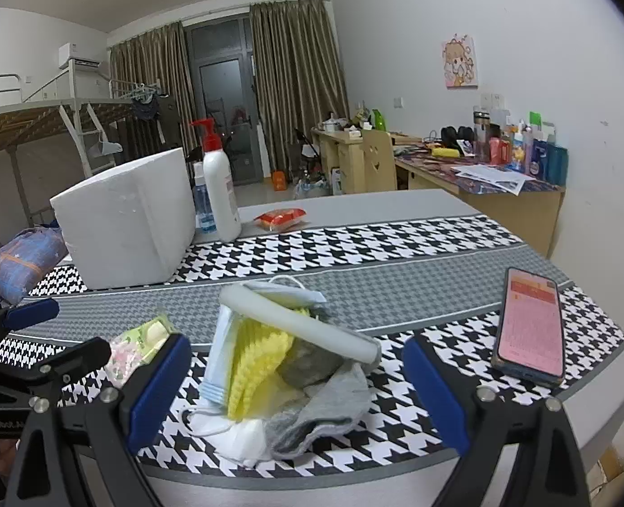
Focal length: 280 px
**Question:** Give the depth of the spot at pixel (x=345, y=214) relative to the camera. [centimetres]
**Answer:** 49 centimetres

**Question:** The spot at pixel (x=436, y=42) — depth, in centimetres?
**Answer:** 119 centimetres

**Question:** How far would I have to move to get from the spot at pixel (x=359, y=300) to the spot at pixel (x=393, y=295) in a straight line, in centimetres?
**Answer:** 4 centimetres

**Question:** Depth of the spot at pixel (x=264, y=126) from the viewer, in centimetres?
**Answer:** 344 centimetres

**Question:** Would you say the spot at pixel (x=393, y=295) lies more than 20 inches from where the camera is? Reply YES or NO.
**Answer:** NO

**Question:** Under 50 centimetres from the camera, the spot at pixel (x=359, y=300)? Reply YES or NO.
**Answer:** YES

